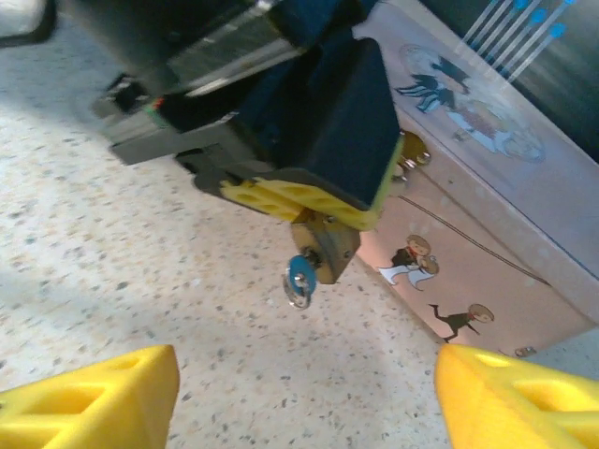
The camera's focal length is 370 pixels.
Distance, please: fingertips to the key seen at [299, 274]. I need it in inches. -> approximately 1.8 inches
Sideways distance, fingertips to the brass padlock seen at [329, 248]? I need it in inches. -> right 0.4 inches
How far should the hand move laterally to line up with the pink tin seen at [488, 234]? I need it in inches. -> right 3.5 inches
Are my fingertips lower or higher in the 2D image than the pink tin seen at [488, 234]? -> lower
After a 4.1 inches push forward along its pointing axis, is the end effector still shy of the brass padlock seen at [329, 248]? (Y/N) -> N
